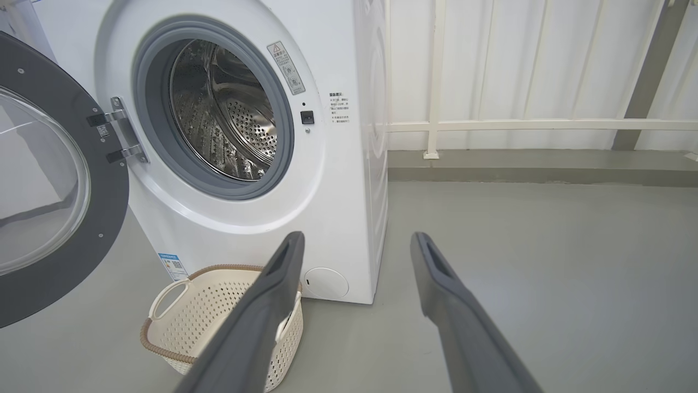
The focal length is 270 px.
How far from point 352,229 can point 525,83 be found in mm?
1048

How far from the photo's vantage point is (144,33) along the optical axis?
440mm

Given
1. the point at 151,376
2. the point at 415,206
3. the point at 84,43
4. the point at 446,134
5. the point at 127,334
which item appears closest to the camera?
the point at 84,43

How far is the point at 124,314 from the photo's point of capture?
701 millimetres

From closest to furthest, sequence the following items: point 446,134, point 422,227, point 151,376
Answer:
point 151,376, point 422,227, point 446,134

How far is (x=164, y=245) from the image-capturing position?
2.245ft

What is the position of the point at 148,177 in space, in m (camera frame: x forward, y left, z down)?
(0.596, 0.445, -0.041)

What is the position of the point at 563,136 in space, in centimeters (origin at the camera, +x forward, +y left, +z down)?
(122.1, -100.2, -27.4)

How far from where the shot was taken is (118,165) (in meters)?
0.52

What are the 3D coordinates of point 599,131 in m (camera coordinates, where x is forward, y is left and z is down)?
(1.175, -1.141, -0.287)

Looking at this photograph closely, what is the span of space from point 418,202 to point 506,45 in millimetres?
708

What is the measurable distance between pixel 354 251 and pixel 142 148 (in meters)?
0.49

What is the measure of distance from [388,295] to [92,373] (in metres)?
0.69

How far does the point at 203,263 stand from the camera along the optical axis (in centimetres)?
68.5

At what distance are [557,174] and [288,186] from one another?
113.3 centimetres

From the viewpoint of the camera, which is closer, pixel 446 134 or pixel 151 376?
pixel 151 376

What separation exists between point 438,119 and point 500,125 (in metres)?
0.26

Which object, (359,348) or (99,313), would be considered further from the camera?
(99,313)

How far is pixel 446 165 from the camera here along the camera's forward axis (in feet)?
3.97

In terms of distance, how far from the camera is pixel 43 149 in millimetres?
429

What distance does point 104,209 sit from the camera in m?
0.50

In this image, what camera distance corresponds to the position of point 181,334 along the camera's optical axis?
571mm

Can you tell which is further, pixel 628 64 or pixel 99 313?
pixel 628 64
